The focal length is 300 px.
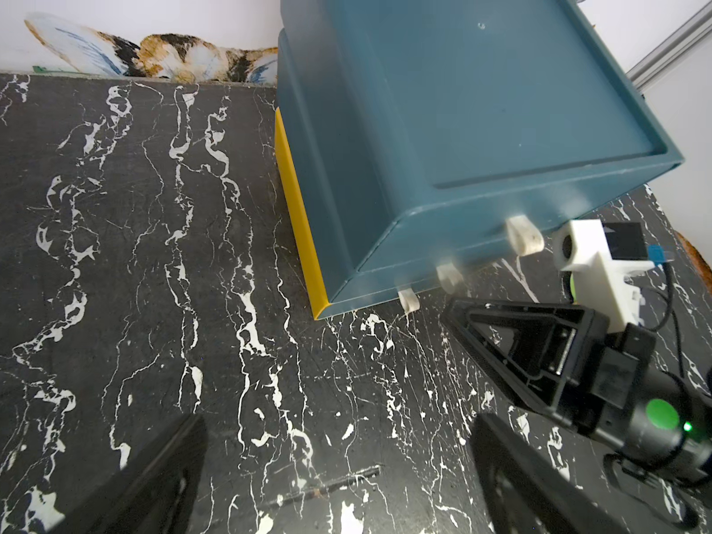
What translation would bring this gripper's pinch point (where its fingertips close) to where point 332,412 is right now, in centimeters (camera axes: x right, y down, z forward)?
(-1.9, 8.4, 19.7)

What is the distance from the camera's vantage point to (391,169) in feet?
0.40

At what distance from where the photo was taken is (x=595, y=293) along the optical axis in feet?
0.74

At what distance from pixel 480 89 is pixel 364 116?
0.224ft

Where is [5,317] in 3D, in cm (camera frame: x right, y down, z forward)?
(-30.2, 4.1, 24.2)

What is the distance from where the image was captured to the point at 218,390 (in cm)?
27.1

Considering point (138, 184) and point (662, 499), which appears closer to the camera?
point (138, 184)

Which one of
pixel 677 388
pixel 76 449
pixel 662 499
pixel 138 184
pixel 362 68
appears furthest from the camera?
pixel 662 499

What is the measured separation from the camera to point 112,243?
28.4 cm

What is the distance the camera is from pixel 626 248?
0.23 m

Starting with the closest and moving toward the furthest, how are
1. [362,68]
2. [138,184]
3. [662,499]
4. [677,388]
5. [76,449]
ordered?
[362,68], [677,388], [76,449], [138,184], [662,499]

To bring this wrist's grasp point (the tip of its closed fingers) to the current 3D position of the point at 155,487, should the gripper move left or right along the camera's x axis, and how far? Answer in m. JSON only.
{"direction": "left", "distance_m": 0.040}

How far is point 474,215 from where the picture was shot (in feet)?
0.48

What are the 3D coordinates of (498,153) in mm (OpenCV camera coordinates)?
(67, -50, 143)

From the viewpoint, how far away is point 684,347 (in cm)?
45.2

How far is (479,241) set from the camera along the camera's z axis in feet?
0.65

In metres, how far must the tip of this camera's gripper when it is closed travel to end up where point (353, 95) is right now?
0.13

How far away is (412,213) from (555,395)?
0.522 feet

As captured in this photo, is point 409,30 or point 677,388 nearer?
point 409,30

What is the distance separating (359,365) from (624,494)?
0.33 meters

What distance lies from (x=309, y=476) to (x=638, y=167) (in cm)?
31.5

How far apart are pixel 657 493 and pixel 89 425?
0.59 meters

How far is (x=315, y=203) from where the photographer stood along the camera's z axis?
0.729ft

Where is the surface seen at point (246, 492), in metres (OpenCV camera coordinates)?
(-0.094, 0.180, 0.254)

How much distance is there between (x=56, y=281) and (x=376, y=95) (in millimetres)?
324

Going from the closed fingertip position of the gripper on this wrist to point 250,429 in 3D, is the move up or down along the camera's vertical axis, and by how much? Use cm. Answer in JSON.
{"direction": "down", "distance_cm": 8.9}

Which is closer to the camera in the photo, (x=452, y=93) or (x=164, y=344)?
(x=452, y=93)
